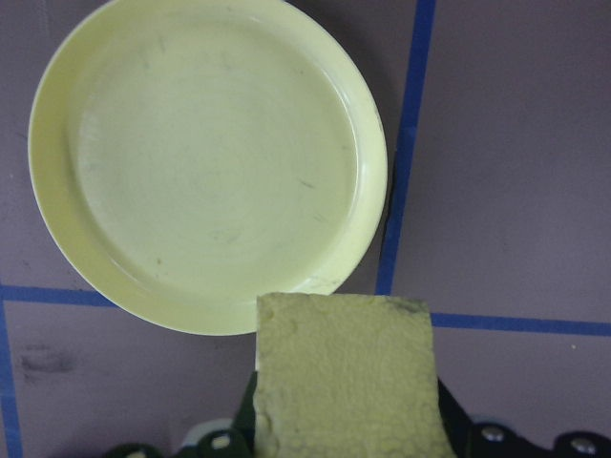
[INFO] how much farther point [225, 32] is than point [336, 305] (millimeters): 76
[INFO] point [559, 306] observed depth (millimeters): 288
[INFO] point [444, 227] depth from viewpoint (millimeters): 267
[INFO] sensor-to-point [499, 53] distance (millimeters): 237
[INFO] camera-to-point [461, 96] distance (millimeters): 243
[INFO] range to point [575, 296] (millimeters): 286
